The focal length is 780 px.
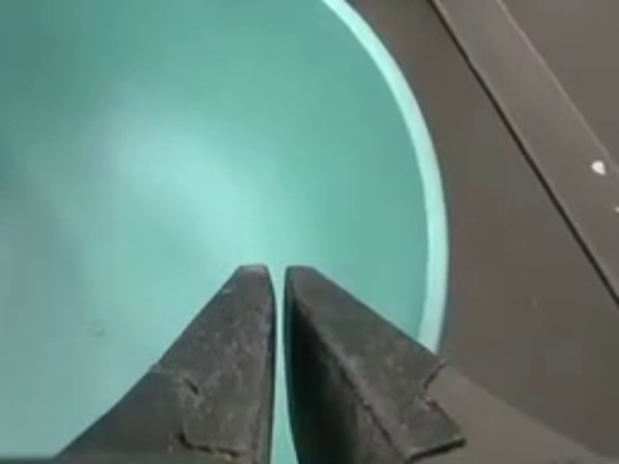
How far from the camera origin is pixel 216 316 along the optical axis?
86 mm

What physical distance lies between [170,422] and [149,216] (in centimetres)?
13.0

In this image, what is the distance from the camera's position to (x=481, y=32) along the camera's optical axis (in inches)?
4.88

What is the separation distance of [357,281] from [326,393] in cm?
7.2

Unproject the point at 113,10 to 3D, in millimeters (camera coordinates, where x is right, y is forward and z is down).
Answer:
(-45, 170, -51)

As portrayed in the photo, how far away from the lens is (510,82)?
0.12m

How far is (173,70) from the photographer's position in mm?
176

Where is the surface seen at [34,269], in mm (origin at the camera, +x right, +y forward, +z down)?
(-68, 185, 9)

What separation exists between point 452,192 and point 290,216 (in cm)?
16.4

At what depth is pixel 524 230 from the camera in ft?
1.04

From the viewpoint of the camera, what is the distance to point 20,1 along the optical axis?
0.17m

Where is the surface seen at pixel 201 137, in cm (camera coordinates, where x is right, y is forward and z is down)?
(-2.6, 18.3, -2.3)

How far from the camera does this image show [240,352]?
0.08 m

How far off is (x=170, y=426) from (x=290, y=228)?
0.11 metres

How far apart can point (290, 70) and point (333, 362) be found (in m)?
0.09

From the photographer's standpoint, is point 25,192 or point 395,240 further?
point 25,192

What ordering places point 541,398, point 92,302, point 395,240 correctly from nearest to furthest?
1. point 395,240
2. point 92,302
3. point 541,398

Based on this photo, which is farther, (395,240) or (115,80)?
(115,80)

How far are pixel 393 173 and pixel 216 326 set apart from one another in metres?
0.06

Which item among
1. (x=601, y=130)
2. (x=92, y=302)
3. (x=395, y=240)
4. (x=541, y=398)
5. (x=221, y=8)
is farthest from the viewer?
(x=601, y=130)

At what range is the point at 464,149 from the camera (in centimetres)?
33.5

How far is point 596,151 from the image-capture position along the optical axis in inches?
4.47

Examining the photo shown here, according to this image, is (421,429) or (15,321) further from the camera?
(15,321)
